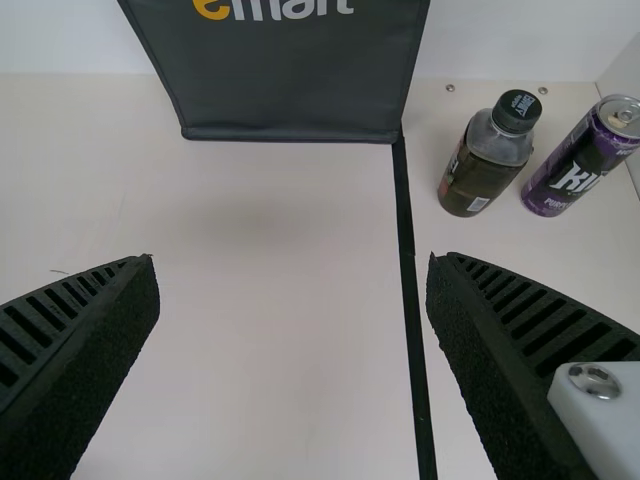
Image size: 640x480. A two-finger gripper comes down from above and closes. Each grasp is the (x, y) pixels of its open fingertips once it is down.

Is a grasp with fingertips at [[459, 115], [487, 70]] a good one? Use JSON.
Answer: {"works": false, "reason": "misses"}

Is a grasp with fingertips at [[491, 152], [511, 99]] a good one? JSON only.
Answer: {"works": true}

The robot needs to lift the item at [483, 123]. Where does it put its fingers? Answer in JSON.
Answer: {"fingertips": [[475, 107], [545, 132]]}

